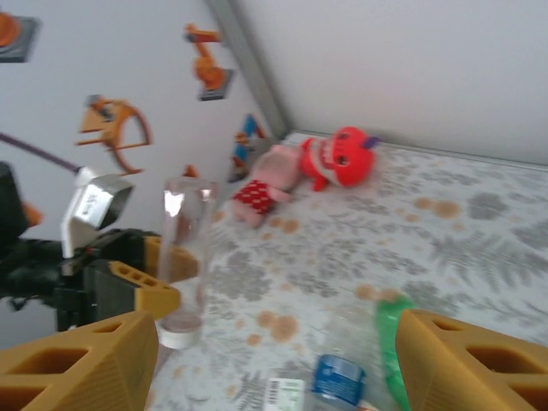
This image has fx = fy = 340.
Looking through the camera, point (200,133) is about 0.853m away.
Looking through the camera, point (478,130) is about 0.625m away.
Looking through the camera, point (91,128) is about 0.683m away.
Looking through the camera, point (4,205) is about 0.281m away.
